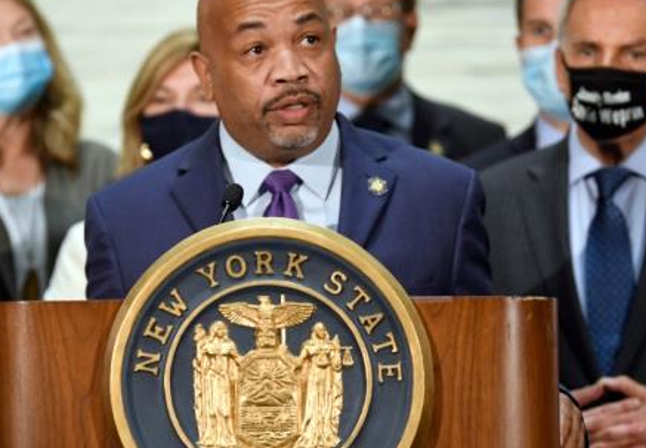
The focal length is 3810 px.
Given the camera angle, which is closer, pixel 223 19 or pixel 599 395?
pixel 223 19

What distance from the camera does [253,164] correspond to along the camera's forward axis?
19.2 ft

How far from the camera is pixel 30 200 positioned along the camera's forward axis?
32.8 feet

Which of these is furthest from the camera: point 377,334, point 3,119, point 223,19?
point 3,119

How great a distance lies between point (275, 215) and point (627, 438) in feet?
7.01

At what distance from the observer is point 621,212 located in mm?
8271

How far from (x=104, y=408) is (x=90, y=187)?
539 centimetres

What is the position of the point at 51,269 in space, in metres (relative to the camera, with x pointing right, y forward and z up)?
(-0.70, 9.87, -0.12)

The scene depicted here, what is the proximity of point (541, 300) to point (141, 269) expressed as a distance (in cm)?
101

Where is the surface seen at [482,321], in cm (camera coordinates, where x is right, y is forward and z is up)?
(20, 482, -12)

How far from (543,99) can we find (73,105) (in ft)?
4.20

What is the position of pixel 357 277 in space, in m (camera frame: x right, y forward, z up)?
(0.04, 4.79, -0.07)

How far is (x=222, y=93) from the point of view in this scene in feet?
19.1

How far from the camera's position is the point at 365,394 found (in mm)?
4747

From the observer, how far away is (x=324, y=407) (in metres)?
4.74

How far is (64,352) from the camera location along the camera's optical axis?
488cm

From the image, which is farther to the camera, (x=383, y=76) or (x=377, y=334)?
(x=383, y=76)

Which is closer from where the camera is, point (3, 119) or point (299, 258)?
point (299, 258)

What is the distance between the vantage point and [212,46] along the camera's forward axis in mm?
5846

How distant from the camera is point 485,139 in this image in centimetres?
1084

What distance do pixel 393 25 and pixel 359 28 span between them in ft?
0.39

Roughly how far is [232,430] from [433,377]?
0.26 metres

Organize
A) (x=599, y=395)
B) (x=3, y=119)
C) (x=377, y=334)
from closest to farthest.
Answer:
(x=377, y=334), (x=599, y=395), (x=3, y=119)
